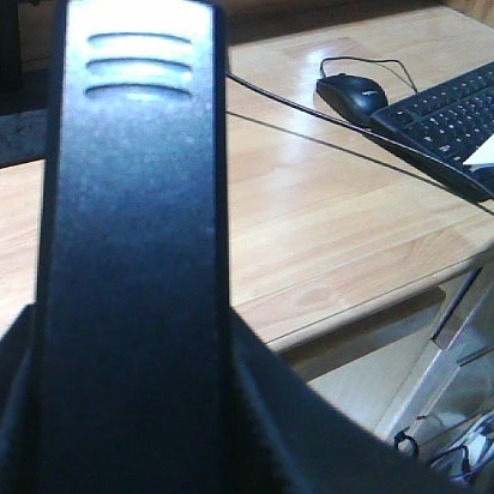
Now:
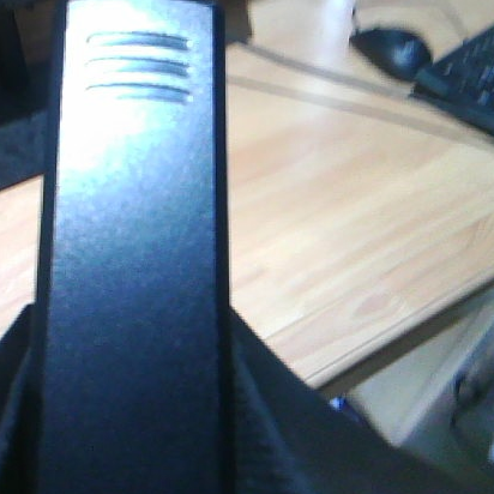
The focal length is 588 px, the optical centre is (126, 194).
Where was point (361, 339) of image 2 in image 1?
[302, 323]
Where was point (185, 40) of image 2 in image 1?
moved
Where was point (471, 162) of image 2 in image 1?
[414, 192]
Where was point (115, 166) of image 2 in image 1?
moved
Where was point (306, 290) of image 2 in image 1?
[256, 279]
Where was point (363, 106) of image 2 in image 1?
[323, 139]
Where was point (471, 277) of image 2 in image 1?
[406, 283]
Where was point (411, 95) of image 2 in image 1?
[367, 133]
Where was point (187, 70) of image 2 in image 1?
moved
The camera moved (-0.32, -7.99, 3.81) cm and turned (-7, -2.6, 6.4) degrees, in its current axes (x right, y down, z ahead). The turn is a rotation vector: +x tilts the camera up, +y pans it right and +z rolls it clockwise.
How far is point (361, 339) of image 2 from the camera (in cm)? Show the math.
Match in image 1: (302, 323)
Lens distortion: small
Without the rotation = (302, 323) rotated by (7, 2.6, -6.4) degrees = (338, 229)
Shift in y = 229 − 339 = -110 px
Pixels from centre = 229 − 194 = 35 px
Depth = (focal length × move down − pixels from centre × move ahead) / shift = (588 × (-7.99) − 35 × 3.81) / (-110) = (-4698.12 − 133.35) / (-110) = -4831.47 / (-110) = 43.9 cm
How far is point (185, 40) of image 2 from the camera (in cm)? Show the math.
Match in image 1: it moved, so can't triangulate
Depth by eye ≈ 10.6 cm
